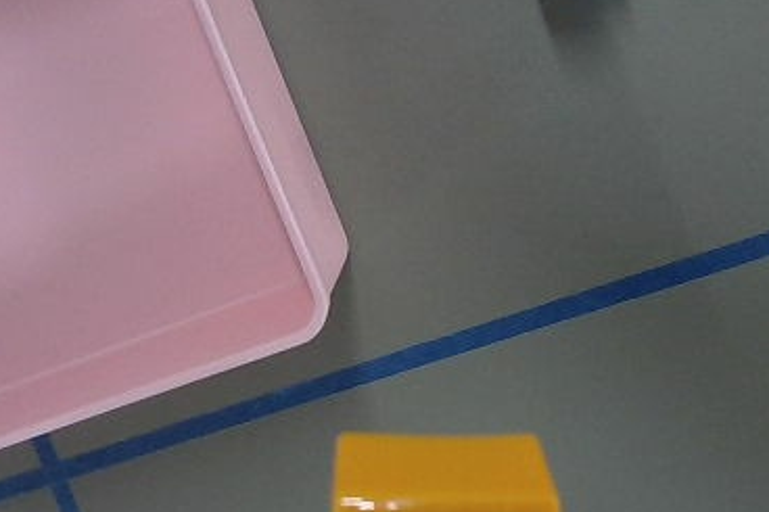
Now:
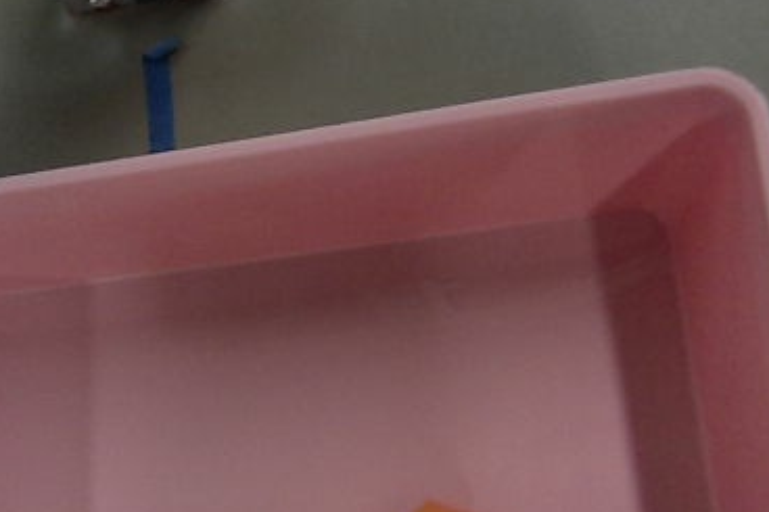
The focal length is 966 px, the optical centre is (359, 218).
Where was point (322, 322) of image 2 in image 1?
out of view
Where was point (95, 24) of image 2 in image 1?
out of view
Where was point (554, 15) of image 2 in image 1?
out of view
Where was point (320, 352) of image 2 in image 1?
out of view
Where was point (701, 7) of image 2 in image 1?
out of view
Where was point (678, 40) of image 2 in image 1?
out of view
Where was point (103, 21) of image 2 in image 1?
out of view
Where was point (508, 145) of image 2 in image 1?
out of view
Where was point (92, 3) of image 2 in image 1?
out of view
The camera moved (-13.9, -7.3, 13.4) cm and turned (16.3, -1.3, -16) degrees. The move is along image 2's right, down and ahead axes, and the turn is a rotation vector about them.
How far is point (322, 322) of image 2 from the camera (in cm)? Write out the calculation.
In image 1: out of view, so can't triangulate
Depth ≈ 33.3 cm
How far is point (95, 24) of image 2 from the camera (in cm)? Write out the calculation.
In image 1: out of view, so can't triangulate
Depth ≈ 37.4 cm
